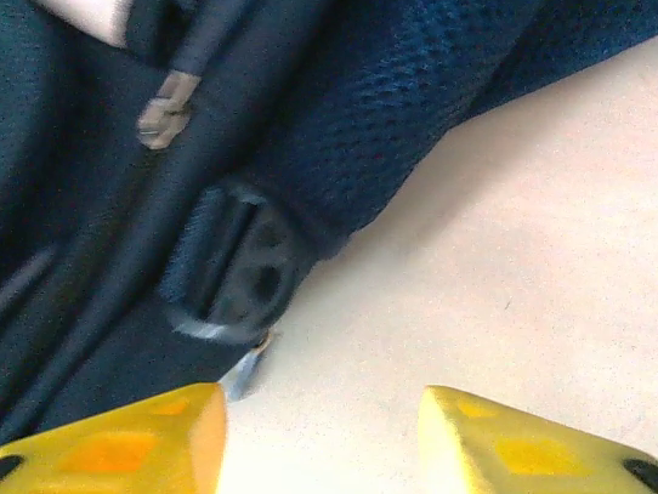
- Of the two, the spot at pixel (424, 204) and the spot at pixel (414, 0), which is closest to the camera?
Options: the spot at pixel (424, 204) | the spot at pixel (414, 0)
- the spot at pixel (414, 0)
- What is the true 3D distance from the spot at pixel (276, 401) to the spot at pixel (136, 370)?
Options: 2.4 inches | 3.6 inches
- 2.4 inches
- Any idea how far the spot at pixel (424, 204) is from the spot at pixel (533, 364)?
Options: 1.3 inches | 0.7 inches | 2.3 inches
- 2.3 inches
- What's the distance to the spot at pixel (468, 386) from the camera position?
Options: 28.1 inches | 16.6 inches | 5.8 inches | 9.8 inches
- 5.8 inches
